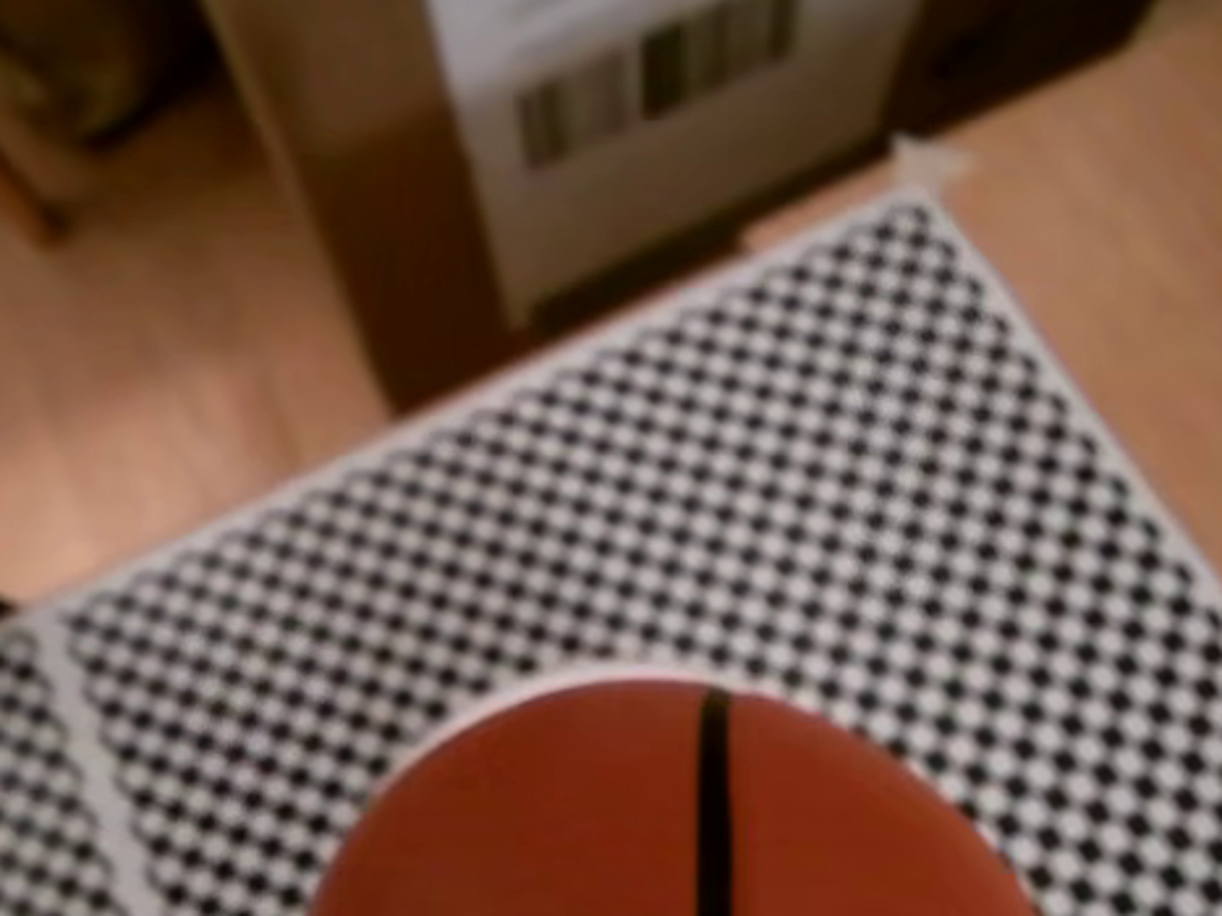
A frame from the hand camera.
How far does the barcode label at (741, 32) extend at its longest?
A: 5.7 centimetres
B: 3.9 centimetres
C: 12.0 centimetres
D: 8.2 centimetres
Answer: C: 12.0 centimetres
